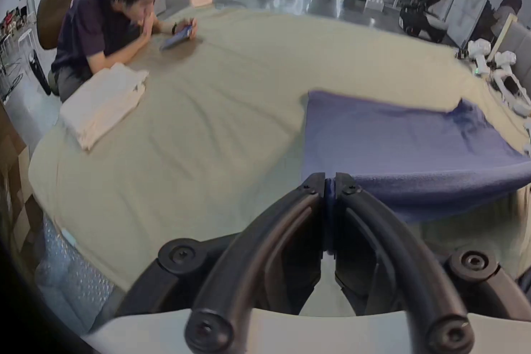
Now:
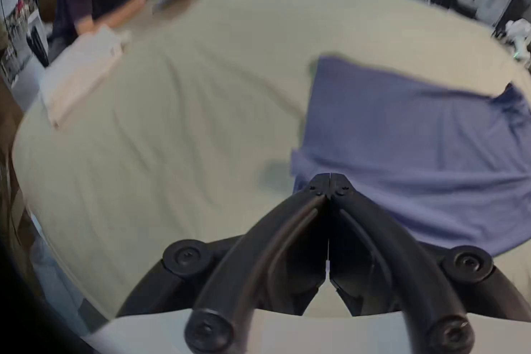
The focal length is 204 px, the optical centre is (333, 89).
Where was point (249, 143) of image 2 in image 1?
[269, 156]
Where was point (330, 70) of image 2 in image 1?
[319, 100]
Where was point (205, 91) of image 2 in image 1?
[229, 121]
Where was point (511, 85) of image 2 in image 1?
[462, 99]
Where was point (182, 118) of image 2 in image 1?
[215, 142]
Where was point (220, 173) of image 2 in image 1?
[251, 177]
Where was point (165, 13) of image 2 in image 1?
[174, 53]
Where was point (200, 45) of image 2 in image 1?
[215, 84]
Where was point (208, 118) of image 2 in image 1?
[236, 141]
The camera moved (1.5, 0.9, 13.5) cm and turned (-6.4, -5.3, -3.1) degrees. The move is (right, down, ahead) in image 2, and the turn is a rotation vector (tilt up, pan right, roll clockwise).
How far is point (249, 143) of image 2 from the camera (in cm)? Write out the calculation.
Same point in image 1: (269, 156)
Lens distortion: too large to triangulate
Estimated depth ≈ 23.5 cm
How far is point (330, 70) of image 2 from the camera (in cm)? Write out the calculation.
Same point in image 1: (319, 100)
Lens distortion: small
Corrected for the turn = (319, 100) rotated by (6.4, 5.3, 3.1) degrees = (338, 77)
Disparity in x = 338 − 330 = 8 px, too small to triangulate
Estimated depth ≈ 35.9 cm
